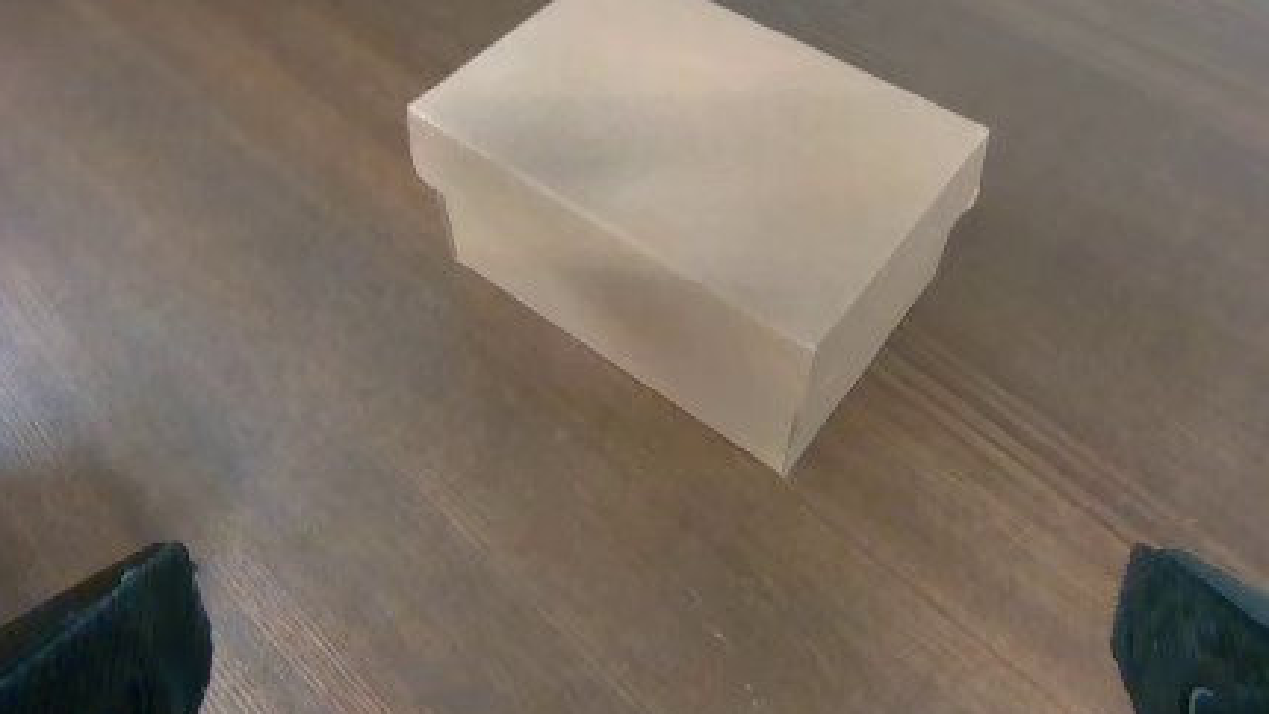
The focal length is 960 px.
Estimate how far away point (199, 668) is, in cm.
9.5
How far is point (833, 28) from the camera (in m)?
0.595
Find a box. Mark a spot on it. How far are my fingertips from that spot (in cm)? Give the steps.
Where the fingertips would meet: pixel (668, 593), depth ≈ 9.5 cm
Box: pixel (709, 190), depth ≈ 36.5 cm
Forward = object depth - fingertip depth = 36.5 - 9.5 = 27.0 cm
Right of the fingertips ≈ 1.5 cm
Down from the fingertips ≈ -5.4 cm
Straight-line distance = sqrt(forward^2 + right^2 + down^2) = sqrt(27.0^2 + 1.5^2 + (-5.4)^2) = 27.6 cm
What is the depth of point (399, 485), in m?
0.396
